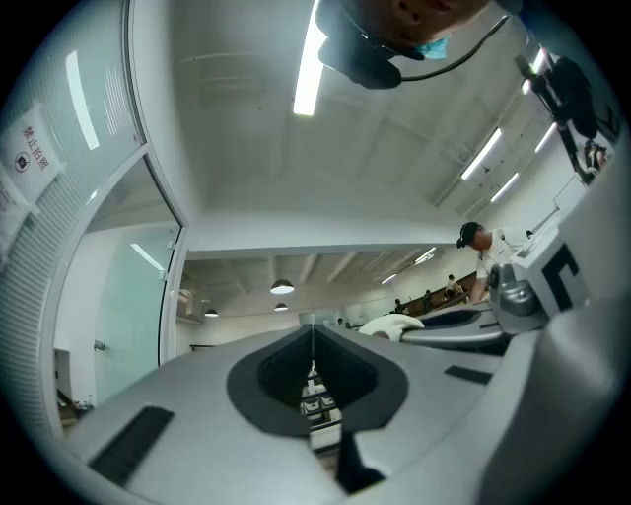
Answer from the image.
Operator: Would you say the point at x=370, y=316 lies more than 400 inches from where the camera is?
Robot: no
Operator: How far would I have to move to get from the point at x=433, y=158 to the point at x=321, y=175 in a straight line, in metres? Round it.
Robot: ~2.52 metres
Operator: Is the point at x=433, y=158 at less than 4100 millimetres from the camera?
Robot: yes
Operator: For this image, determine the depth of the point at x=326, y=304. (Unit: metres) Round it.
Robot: ~6.36 metres
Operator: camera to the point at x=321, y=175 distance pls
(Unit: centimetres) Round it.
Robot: ~257 centimetres
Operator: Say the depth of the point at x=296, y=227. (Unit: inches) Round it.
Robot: ~72 inches
